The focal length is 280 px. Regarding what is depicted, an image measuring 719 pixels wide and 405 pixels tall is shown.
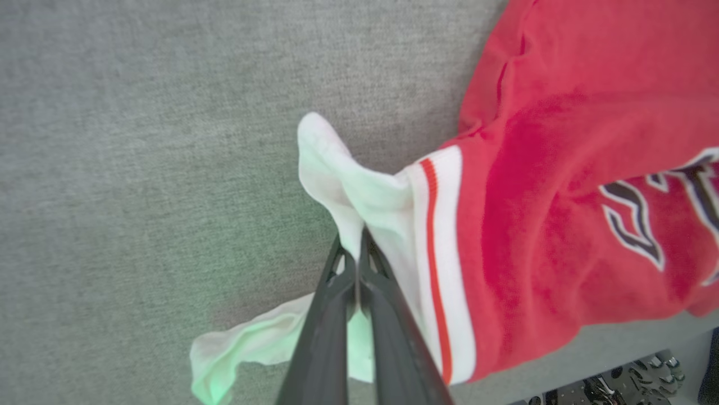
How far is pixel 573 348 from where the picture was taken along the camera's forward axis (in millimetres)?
161

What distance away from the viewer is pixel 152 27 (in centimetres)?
9.2

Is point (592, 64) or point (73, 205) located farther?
point (592, 64)

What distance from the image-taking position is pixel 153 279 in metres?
0.106

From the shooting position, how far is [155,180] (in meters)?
0.100

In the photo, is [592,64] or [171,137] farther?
[592,64]

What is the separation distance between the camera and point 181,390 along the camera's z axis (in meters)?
0.119

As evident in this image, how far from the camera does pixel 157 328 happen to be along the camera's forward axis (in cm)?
11.0

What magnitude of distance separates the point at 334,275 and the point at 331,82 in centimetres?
7.1

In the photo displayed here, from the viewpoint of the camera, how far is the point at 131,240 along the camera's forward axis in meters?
0.102

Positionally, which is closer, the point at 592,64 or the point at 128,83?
the point at 128,83

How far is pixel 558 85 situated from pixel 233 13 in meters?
0.134

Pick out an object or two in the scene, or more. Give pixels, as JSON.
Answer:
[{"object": "white sleeve", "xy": [336, 169]}]

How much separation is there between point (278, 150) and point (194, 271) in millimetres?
58

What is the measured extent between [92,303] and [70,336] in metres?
0.019

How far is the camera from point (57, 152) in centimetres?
9.3

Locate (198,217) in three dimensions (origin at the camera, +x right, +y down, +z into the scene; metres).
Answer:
(-0.062, 0.000, 0.104)

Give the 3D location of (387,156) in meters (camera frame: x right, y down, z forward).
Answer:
(0.011, -0.024, 0.110)
